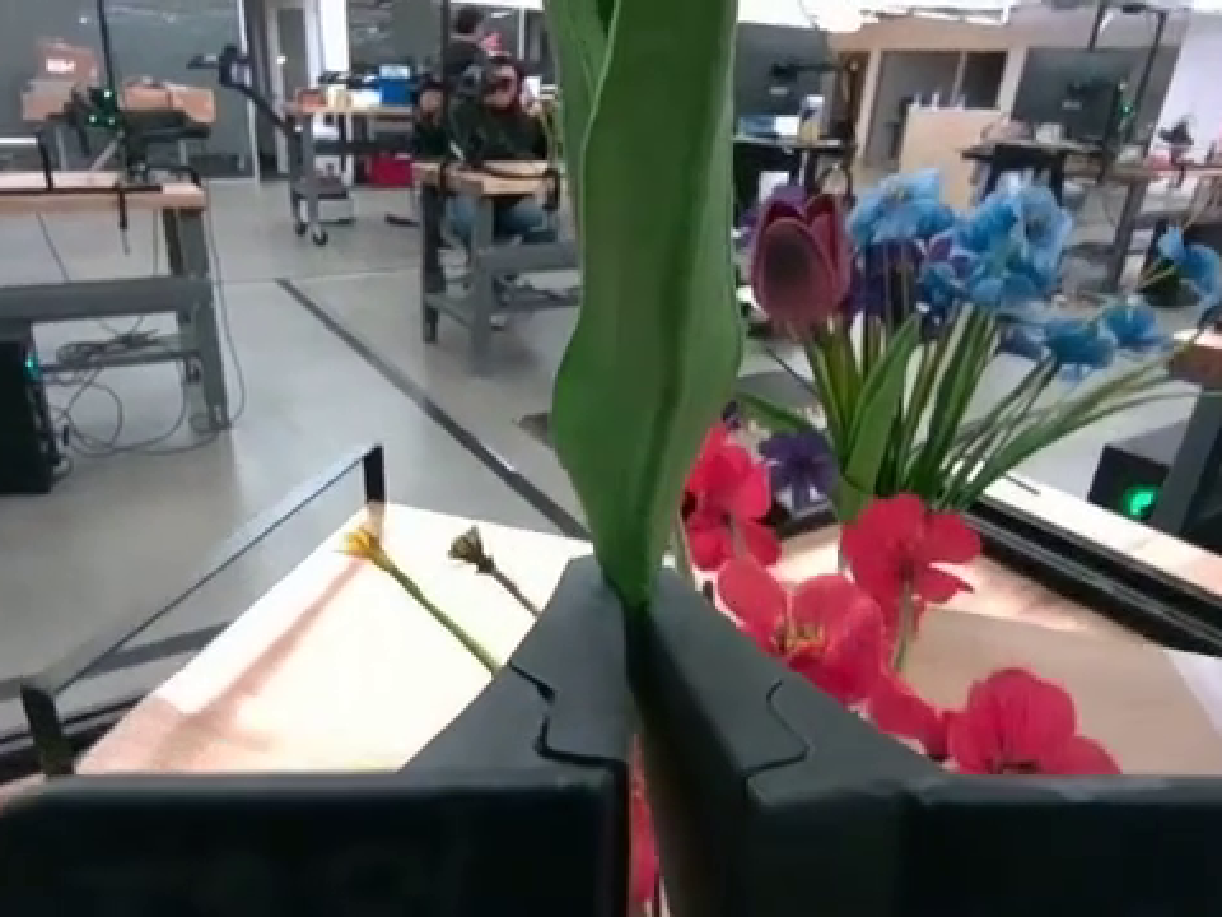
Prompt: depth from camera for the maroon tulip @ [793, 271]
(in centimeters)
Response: About 30 cm from the camera.

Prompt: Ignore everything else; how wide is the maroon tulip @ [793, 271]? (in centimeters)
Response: That'd be about 3 cm.

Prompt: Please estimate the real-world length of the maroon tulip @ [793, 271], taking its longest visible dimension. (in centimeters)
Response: It's 4 cm long.

